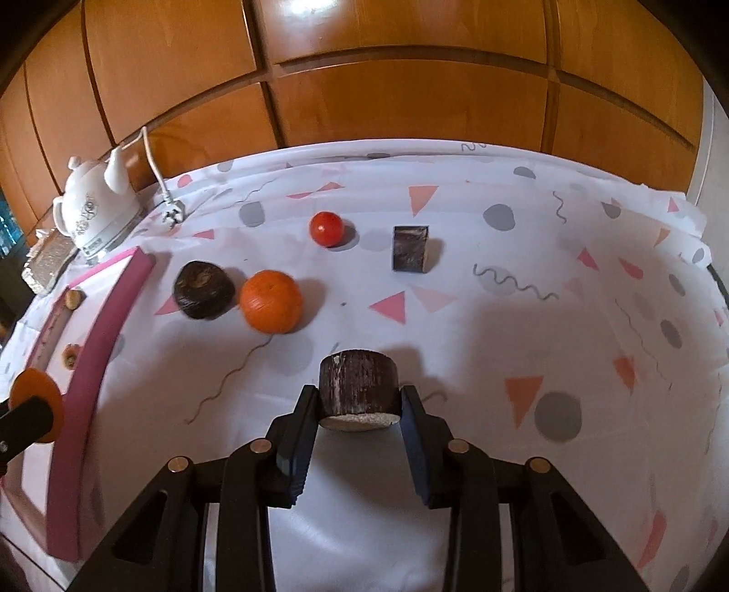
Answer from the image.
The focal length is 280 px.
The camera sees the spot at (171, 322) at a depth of 19.0 centimeters.
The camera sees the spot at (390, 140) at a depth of 30.6 centimeters.
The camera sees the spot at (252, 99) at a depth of 29.3 centimeters.
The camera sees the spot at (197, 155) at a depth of 36.4 centimeters.
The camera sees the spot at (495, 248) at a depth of 20.2 centimeters.
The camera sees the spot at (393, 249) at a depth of 18.1 centimeters.
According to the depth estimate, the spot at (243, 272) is 21.7 centimeters from the camera.
